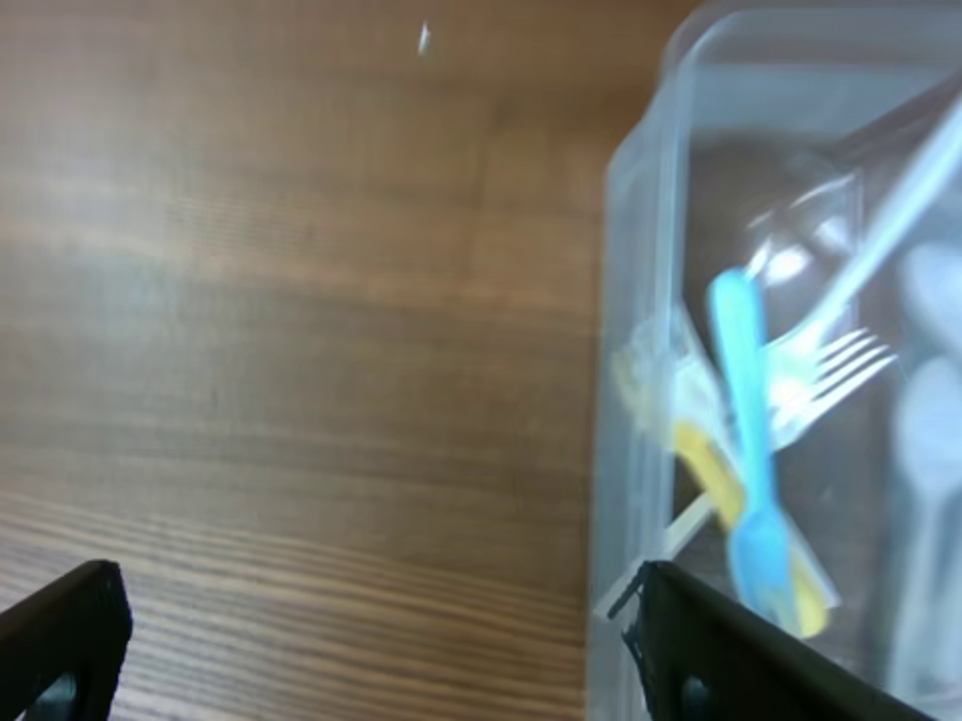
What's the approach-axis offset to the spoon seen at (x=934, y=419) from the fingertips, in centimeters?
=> roughly 18.1 cm
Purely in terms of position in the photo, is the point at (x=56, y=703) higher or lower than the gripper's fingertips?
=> lower
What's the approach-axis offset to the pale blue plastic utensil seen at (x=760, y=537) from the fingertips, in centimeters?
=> roughly 15.6 cm
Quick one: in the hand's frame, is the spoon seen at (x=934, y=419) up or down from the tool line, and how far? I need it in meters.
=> down: 0.080 m
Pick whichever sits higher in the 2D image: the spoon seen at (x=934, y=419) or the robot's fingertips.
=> the spoon seen at (x=934, y=419)
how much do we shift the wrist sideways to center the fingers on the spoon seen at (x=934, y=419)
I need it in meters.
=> right: 0.249 m
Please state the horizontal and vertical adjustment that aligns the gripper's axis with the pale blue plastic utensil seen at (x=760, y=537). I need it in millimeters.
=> right: 169 mm and down: 127 mm
